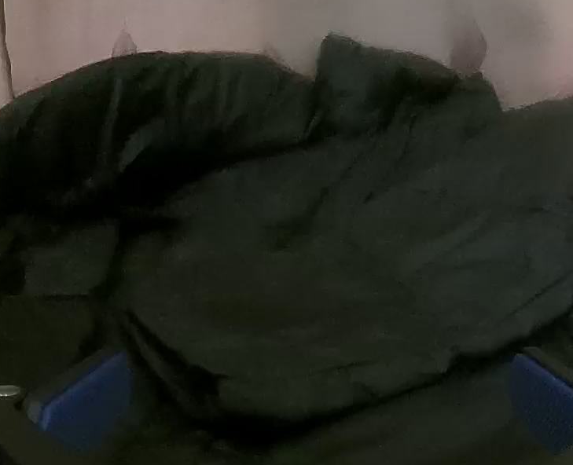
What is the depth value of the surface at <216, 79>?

51.7 centimetres

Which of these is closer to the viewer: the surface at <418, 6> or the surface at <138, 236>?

the surface at <138, 236>

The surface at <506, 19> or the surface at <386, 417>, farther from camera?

the surface at <506, 19>

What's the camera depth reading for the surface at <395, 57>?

66.1 centimetres

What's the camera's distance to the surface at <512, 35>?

61.9 centimetres

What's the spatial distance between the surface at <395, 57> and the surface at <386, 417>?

51.9 centimetres

